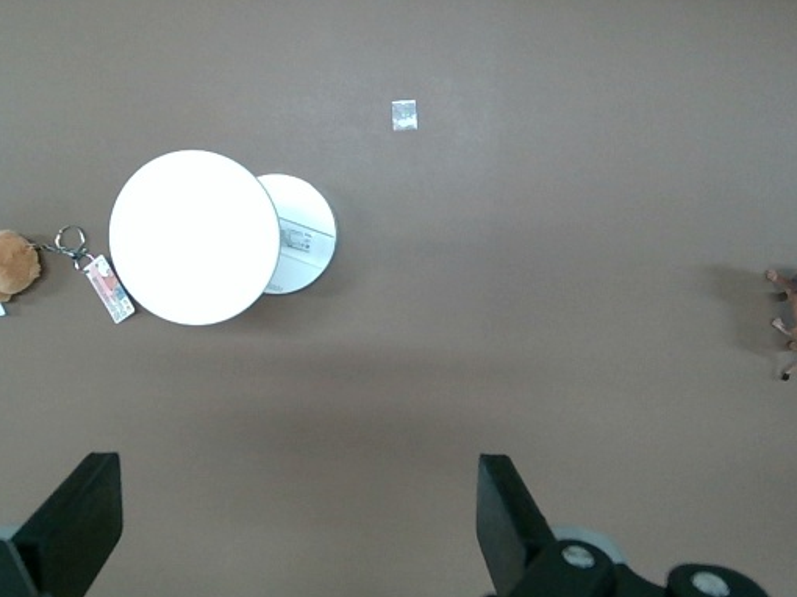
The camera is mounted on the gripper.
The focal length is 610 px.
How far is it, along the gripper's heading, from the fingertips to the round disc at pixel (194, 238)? 24.4 cm.
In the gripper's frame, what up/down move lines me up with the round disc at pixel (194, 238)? Up by 4.2 cm.
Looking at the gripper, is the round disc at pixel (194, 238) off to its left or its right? Left.
